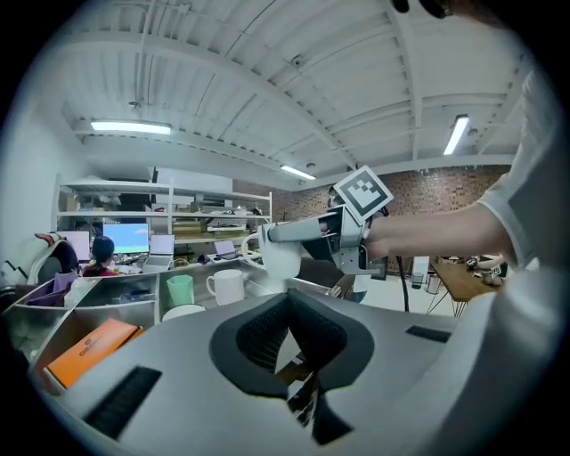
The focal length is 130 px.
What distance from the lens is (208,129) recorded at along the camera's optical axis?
5.888ft

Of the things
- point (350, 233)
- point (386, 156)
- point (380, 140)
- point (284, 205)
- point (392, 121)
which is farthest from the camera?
point (284, 205)

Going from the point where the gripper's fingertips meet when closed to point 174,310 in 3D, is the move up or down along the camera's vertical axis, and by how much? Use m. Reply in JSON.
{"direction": "down", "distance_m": 0.081}

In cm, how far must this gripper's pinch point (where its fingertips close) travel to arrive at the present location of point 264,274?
37.6

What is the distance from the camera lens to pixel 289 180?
13.927 feet

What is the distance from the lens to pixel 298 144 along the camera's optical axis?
247.3cm

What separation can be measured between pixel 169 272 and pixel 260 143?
2.744m

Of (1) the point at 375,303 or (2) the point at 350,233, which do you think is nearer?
(2) the point at 350,233

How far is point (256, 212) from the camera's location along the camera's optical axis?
2991 millimetres

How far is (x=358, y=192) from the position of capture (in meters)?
0.170

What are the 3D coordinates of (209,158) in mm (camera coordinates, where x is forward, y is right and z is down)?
(2489, -1645, -1505)

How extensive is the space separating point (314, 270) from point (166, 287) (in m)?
0.610

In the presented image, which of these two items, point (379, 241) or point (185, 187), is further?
point (185, 187)

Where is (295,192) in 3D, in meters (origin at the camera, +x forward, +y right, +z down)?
(4.619, 0.322, -1.225)

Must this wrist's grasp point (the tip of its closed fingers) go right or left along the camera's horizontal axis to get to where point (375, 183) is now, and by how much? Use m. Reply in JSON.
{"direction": "right", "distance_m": 0.119}

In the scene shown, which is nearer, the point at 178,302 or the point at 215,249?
the point at 178,302

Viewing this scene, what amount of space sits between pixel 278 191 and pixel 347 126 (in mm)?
3660

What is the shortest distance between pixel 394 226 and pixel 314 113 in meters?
2.247

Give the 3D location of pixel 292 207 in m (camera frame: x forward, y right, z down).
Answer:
(4.694, 0.229, -0.728)

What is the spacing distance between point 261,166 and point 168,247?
9.778 ft

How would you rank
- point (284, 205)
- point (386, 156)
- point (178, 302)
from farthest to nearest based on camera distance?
point (284, 205), point (386, 156), point (178, 302)

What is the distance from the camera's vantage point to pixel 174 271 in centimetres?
38.0

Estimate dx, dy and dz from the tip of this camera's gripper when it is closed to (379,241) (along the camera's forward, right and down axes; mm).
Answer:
(74, 138, -31)

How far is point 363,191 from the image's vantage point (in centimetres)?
16.9

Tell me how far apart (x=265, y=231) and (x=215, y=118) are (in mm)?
2385

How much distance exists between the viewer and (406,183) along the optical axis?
237.7cm

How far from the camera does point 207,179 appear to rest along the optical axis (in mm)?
4115
